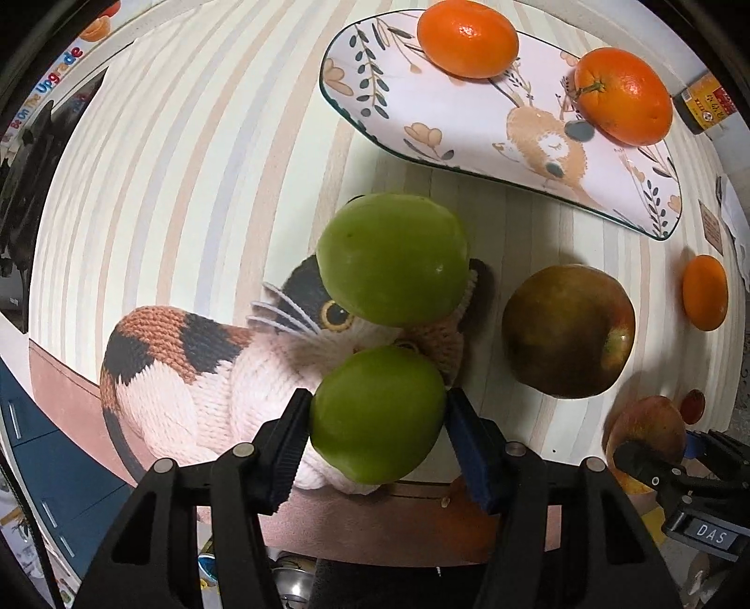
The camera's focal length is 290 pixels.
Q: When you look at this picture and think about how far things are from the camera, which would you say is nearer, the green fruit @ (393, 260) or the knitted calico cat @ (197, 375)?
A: green fruit
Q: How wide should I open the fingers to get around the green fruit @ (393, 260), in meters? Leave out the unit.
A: 0.057
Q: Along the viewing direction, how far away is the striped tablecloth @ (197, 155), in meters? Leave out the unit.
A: 0.143
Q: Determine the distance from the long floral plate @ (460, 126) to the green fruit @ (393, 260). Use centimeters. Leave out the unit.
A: 10.8
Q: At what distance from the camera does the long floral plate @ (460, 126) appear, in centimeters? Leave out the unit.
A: 13.3
